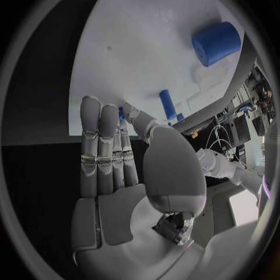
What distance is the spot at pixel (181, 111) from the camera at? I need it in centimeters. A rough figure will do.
approx. 23 cm
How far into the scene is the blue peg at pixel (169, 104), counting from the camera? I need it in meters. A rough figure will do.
approx. 0.11 m
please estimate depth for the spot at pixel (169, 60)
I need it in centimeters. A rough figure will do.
approx. 8 cm
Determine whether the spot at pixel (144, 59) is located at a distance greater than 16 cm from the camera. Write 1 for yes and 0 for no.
0
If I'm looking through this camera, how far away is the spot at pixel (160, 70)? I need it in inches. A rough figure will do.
approx. 4 in
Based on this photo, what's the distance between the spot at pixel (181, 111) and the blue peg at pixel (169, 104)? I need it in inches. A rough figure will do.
approx. 6 in
